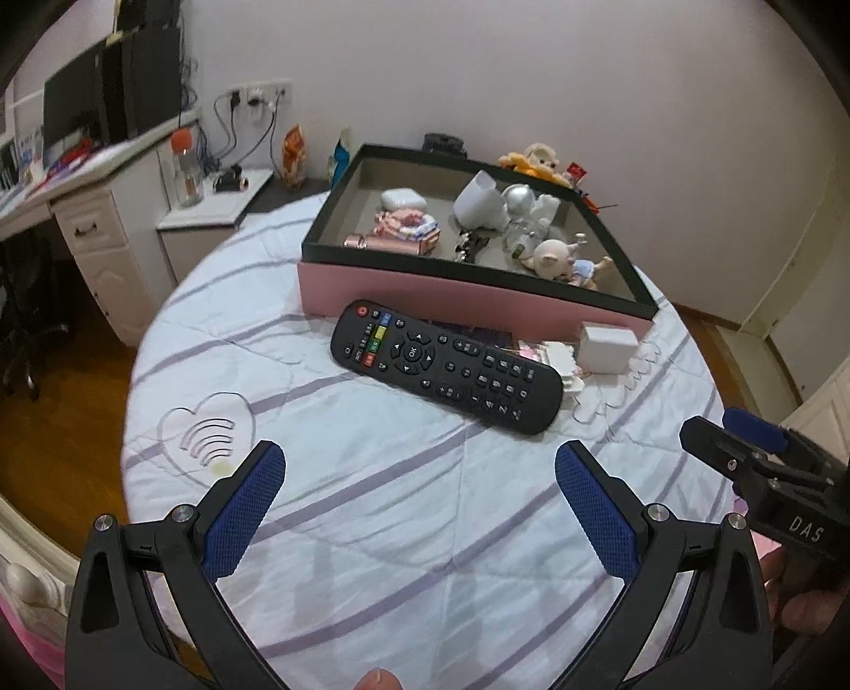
Length of the black remote control (longest side), in mm? No need to be exact. Digits only. 151
How wide should I open the fingers to get around the black remote control, in mm? No need to be exact. Digits only. 42
Give me the range from the camera to the small white box @ x=606, y=348. Give it in mm. No need to be exact. Digits only. 214
